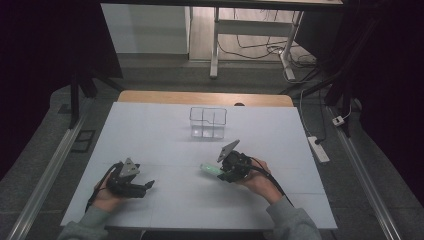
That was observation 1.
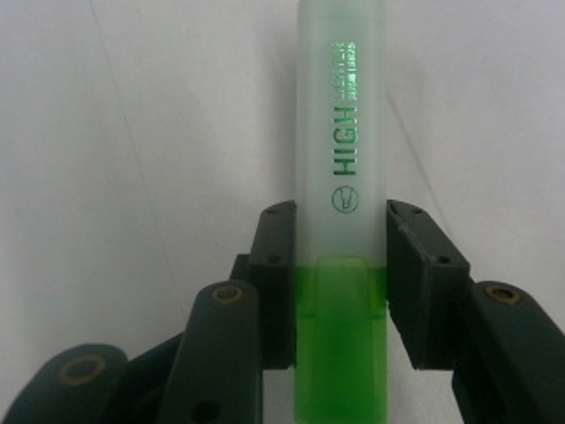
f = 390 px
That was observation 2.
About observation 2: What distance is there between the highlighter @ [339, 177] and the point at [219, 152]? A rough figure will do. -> It's about 6 cm.
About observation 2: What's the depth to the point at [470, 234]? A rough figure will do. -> Around 13 cm.
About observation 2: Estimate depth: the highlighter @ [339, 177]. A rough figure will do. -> Estimated at 8 cm.
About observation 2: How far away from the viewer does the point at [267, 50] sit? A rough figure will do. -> Close to 14 cm.
